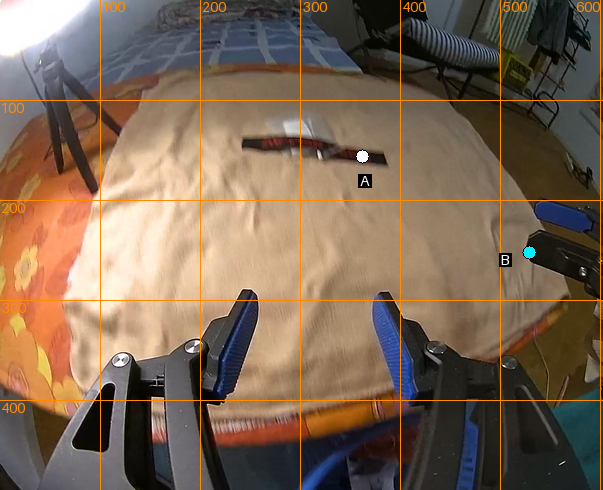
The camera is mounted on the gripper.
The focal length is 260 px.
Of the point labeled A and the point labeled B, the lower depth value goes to the point labeled B.
